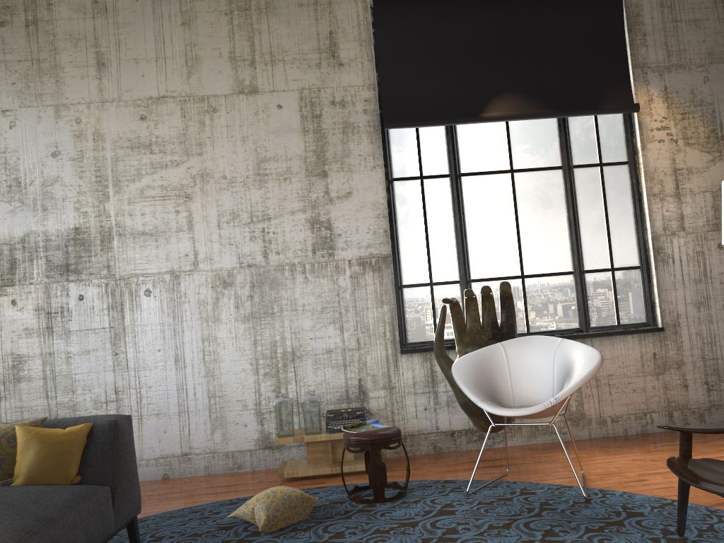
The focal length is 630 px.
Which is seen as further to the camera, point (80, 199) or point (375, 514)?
point (80, 199)

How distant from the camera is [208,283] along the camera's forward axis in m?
5.79

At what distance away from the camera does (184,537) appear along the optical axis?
3847 mm

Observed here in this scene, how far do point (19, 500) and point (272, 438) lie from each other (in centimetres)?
311

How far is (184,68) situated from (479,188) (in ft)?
9.91

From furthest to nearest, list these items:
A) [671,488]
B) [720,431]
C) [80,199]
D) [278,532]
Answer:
[80,199], [671,488], [278,532], [720,431]

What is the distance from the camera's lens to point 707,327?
5983 millimetres

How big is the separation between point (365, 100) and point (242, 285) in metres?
2.11

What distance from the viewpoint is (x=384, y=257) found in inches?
232

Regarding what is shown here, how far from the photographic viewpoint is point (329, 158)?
233 inches

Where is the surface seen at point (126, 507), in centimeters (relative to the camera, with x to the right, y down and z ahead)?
(-124, 113, 330)

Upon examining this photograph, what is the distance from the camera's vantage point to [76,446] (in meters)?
3.15

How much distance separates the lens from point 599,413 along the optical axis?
19.3 ft

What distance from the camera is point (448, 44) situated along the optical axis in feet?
19.8

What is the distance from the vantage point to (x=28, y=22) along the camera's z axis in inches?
231

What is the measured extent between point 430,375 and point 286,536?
249 centimetres

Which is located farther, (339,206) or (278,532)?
(339,206)

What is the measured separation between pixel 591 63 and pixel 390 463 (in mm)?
4253

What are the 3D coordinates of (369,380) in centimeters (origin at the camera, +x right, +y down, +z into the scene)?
(7, 82, 580)

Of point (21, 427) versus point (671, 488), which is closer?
point (21, 427)

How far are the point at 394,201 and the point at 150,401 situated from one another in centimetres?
293

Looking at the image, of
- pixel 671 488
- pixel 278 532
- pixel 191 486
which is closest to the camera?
pixel 278 532

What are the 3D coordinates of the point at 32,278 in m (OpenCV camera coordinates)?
(-3.01, -0.12, 5.72)
